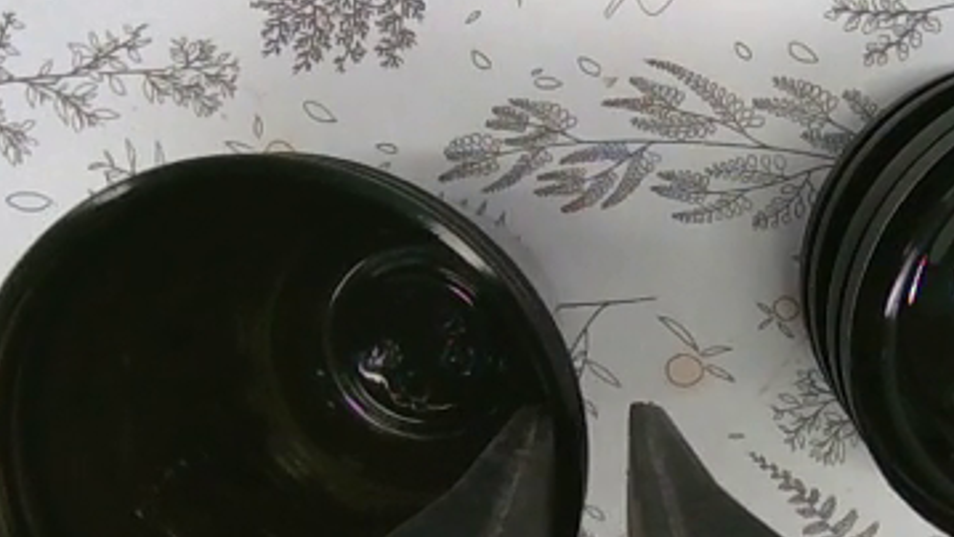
Question: Give me the depth of the black cup @ (x=245, y=360).
a: 0.51 meters
b: 0.12 meters
c: 0.31 meters
d: 0.20 meters
Answer: d

Question: Work out how far left or right the black cup @ (x=245, y=360) is from the claw.
a: 0.07 meters right
b: 0.07 meters left
Answer: b

